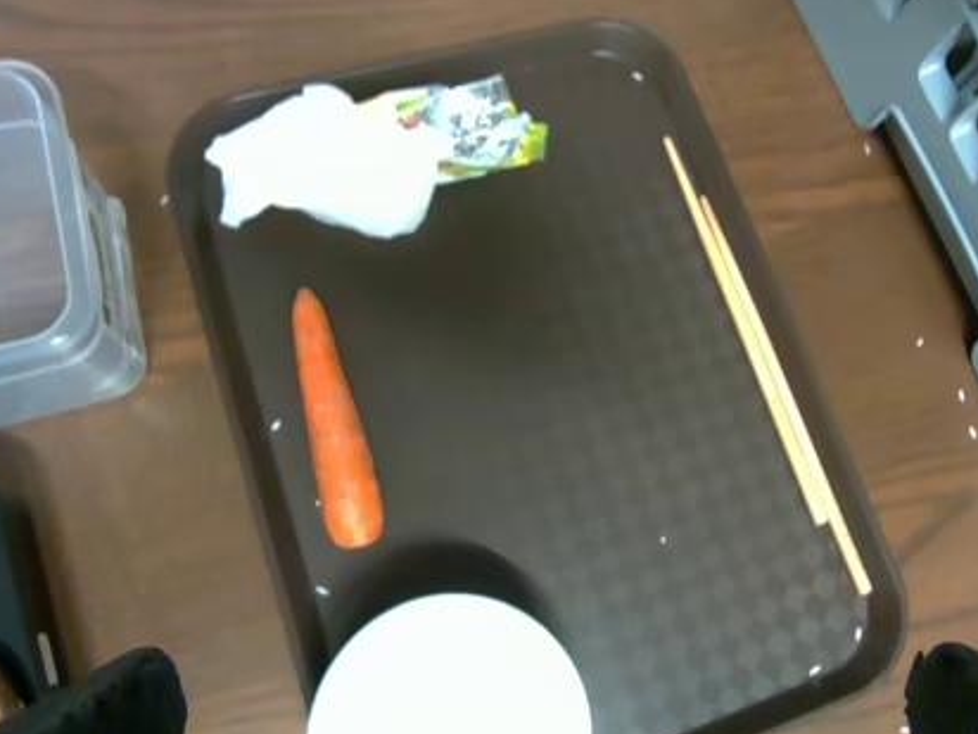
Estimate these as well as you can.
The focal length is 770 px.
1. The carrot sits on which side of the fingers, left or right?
left
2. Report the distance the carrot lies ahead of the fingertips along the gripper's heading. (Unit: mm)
roughly 262 millimeters
